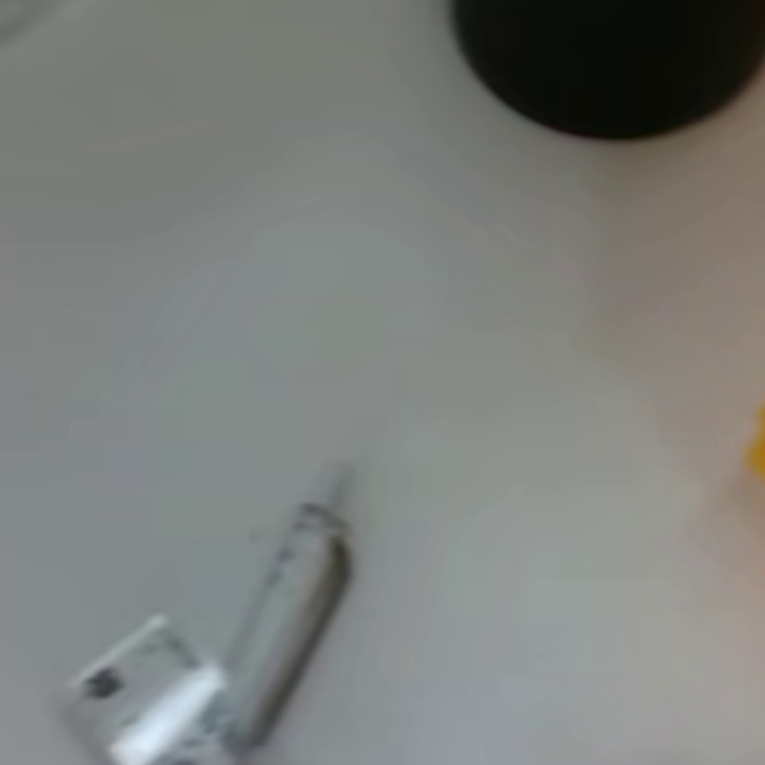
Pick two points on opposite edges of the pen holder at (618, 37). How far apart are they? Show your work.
Physical span ~ 6.7 cm
Edges: (467, 61), (763, 61)
Apparent span = 763 - 467 = 296 px
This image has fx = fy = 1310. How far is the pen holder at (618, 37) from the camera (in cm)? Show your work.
Depth = focal length * physical span / apparent span = 1310 * 6.7 / 296 = 29.7 cm
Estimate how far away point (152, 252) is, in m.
0.29
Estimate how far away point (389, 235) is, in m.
0.30
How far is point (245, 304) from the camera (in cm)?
29.1
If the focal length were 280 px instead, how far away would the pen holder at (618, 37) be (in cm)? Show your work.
Depth = focal length * physical span / apparent span = 280 * 6.7 / 296 = 6.3 cm
